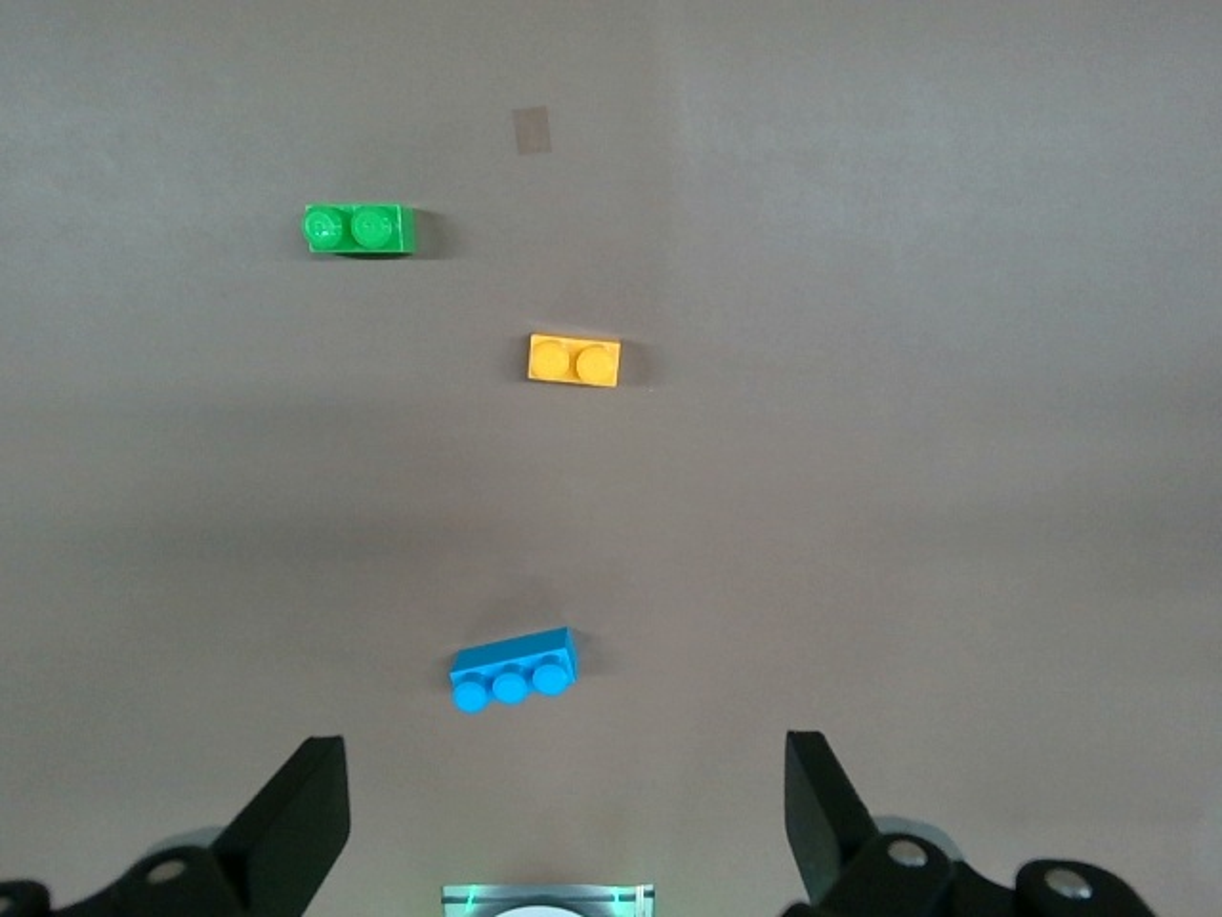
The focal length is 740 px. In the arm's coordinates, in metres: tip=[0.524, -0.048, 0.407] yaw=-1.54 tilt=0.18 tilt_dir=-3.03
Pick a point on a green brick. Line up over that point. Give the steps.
Green brick: at (333, 228)
Where the gripper would land: (594, 403)
Gap right in the picture: about -0.165 m
Gap up in the picture: about 0.129 m
Picture right, in the arm's axes = (cos(yaw), sin(yaw)) = (cos(-1.54), sin(-1.54)) = (0.031, -1.000)
Picture up, in the arm's axes = (-sin(yaw), cos(yaw)) = (1.000, 0.031)
Move = gap right * picture right + gap up * picture up = -0.165 * (0.031, -1.000) + 0.129 * (1.000, 0.031) = (0.124, 0.169) m
Goal = tip + move = (0.524, -0.048) + (0.124, 0.169) = (0.648, 0.121) m
Length of the move = sqrt(0.124^2 + 0.169^2) = 0.210 m
Lined up to begin with (within 0.02 m)? 0.210 >= 0.02, so no
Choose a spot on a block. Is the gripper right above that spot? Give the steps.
Block: at (537, 663)
Where the gripper would land: (594, 403)
Gap right in the picture: about -0.049 m
Gap up in the picture: about -0.196 m
Picture right, in the arm's axes = (cos(yaw), sin(yaw)) = (cos(-1.54), sin(-1.54)) = (0.031, -1.000)
Picture up, in the arm's axes = (-sin(yaw), cos(yaw)) = (1.000, 0.031)
Move = gap right * picture right + gap up * picture up = -0.049 * (0.031, -1.000) + (-0.196) * (1.000, 0.031) = (-0.198, 0.043) m
Goal = tip + move = (0.524, -0.048) + (-0.198, 0.043) = (0.326, -0.005) m
Length of the move = sqrt((-0.198)^2 + 0.043^2) = 0.203 m
Lined up (within 0.02 m)? 0.203 >= 0.02, so no
